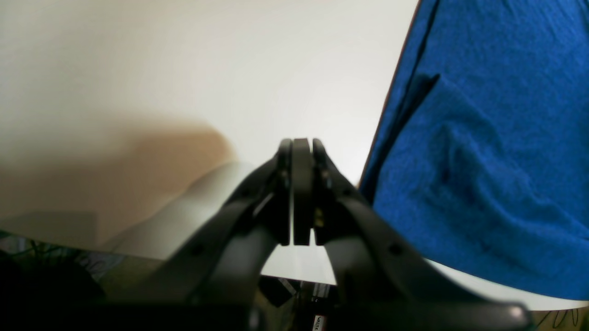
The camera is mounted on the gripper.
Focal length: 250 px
the spot at (536, 73) range from camera (centimeters): 20.6
the spot at (563, 149) to the spot at (420, 276) straight line (centimeters): 27.1
lens-to-spot at (420, 276) distance (centimeters): 5.6
distance camera to the spot at (419, 185) (centimeters): 17.7
proximity winner the spot at (280, 90) vs the spot at (563, 149): spot at (280, 90)
lens-to-spot at (470, 227) distance (centimeters): 18.3
